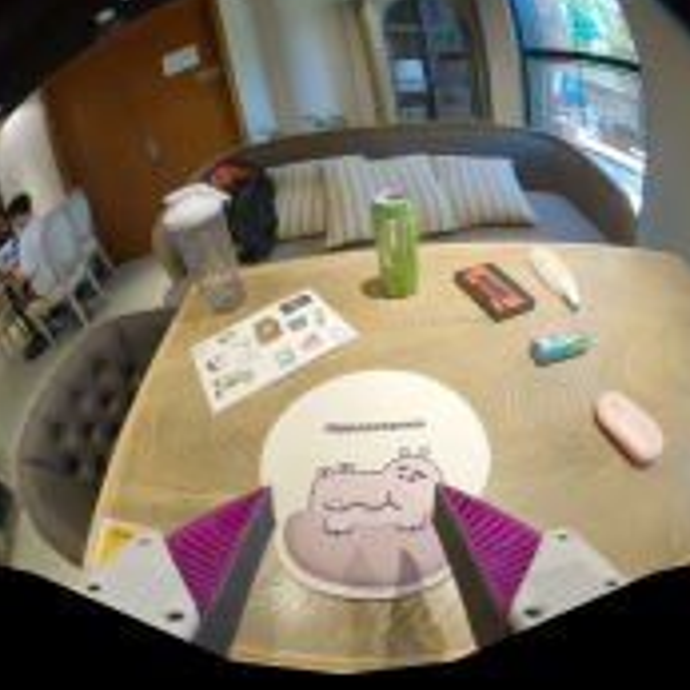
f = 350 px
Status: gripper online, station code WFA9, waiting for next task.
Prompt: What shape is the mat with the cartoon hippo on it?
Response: The mat is round.

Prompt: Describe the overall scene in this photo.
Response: A gripper with purple ribbed fingers reaches over a wooden table holding a cartoon mat, a sheet of stickers, a drink can and several small items. Behind the table is a grey sofa with striped cushions, and a person sits off to the left near some chairs.

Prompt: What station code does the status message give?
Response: The station code is WFA9.

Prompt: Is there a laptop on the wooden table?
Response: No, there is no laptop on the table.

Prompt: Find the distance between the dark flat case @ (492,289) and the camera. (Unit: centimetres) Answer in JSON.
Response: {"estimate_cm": 48}

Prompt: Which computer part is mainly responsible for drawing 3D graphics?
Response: The graphics card (GPU)

